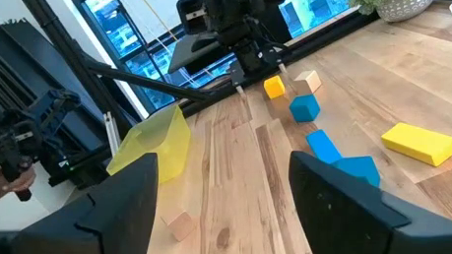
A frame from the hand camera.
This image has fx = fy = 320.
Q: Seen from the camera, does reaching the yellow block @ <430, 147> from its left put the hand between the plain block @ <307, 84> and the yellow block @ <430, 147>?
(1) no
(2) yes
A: (2) yes
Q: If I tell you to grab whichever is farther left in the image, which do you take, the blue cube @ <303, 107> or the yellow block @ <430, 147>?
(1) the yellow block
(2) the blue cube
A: (2) the blue cube
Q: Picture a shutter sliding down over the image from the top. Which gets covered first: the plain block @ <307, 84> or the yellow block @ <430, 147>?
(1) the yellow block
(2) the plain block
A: (2) the plain block
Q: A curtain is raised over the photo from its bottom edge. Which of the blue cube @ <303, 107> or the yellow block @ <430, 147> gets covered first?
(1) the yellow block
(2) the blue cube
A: (1) the yellow block
